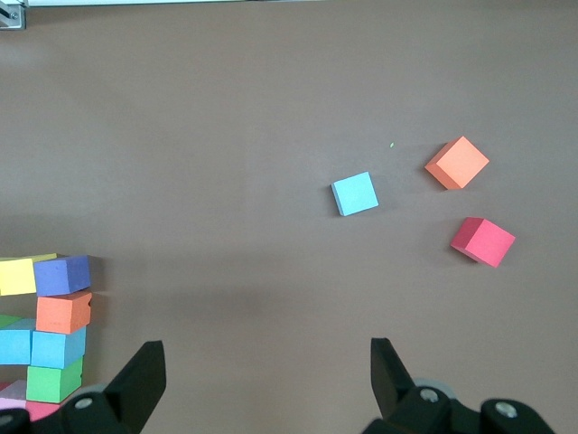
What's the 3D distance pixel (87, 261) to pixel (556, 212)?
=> 864 mm
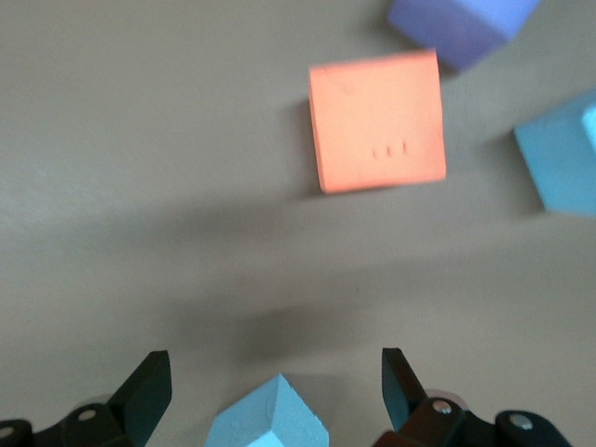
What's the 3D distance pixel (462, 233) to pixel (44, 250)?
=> 286 mm
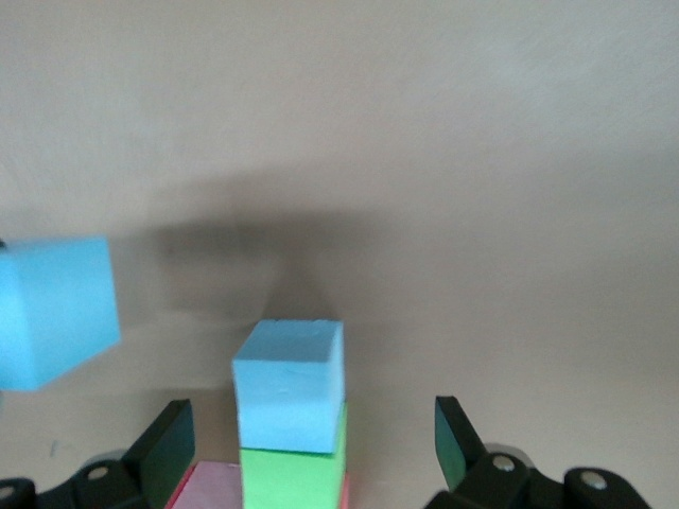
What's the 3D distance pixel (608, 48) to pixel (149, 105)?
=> 277 mm
